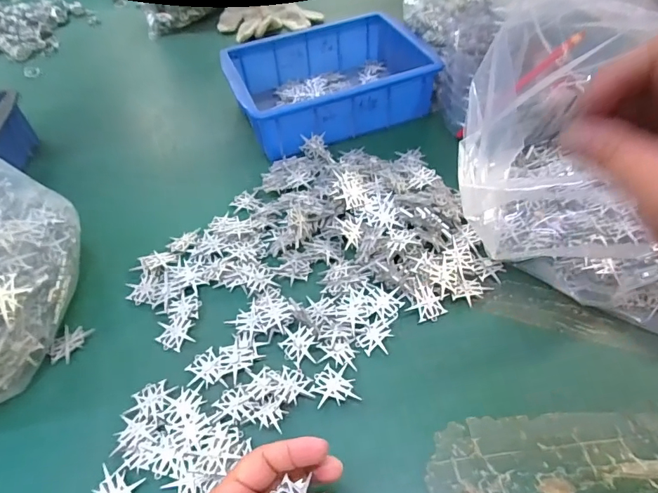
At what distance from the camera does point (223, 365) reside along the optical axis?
1.184 ft

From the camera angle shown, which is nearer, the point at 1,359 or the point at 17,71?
the point at 1,359

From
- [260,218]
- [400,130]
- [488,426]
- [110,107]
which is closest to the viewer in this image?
[488,426]

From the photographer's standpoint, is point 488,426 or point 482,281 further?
point 482,281

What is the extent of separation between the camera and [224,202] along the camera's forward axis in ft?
1.648

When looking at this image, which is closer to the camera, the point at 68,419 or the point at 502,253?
the point at 68,419

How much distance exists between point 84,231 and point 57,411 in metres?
0.196

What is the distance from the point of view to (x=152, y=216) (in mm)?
492

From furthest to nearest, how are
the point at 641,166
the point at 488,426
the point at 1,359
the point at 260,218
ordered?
the point at 260,218 → the point at 1,359 → the point at 488,426 → the point at 641,166

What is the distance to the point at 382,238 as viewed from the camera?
1.351 feet

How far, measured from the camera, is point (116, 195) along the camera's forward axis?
0.522 metres

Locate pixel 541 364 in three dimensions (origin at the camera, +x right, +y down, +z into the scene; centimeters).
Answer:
(17.0, 9.5, 34.6)

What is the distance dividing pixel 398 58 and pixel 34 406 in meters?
0.568

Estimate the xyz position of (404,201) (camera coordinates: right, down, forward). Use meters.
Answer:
(0.076, -0.046, 0.443)

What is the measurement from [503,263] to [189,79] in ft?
1.852

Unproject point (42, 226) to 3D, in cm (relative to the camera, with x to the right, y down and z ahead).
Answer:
(-25.1, -1.7, 38.7)

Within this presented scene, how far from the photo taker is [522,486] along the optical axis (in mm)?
290

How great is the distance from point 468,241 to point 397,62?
12.58 inches

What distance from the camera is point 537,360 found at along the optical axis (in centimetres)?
34.8

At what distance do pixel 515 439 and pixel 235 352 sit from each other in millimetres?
226

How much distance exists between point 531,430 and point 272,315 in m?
0.221

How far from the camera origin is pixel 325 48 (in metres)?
0.623

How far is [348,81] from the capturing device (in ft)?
2.050
